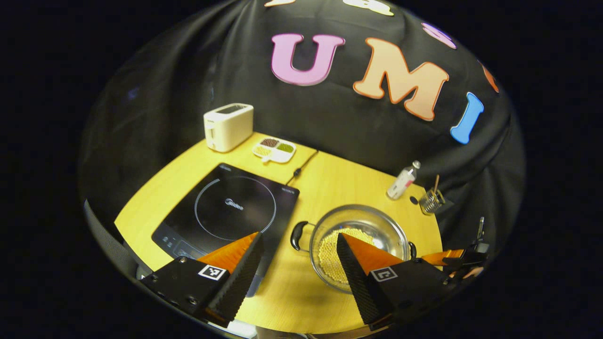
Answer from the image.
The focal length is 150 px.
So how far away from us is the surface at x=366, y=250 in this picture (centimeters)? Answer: 10.2 cm
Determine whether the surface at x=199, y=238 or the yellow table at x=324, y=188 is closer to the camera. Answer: the surface at x=199, y=238
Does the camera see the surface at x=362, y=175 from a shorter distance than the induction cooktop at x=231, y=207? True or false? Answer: false
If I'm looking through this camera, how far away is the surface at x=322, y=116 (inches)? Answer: 22.1 in
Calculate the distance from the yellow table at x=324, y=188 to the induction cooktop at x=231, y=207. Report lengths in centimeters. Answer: 29.9 cm
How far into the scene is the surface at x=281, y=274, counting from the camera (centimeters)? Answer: 24.5 cm
